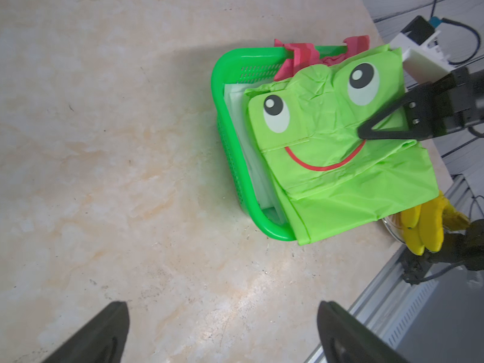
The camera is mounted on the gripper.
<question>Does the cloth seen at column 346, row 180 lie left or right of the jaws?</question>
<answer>right</answer>
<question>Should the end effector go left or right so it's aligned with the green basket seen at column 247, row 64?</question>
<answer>right</answer>
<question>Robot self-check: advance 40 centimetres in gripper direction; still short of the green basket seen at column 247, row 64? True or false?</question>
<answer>false</answer>
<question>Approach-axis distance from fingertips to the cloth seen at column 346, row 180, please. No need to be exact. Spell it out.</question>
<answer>twenty centimetres</answer>
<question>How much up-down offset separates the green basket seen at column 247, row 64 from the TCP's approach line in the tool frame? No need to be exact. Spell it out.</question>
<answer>eleven centimetres up</answer>
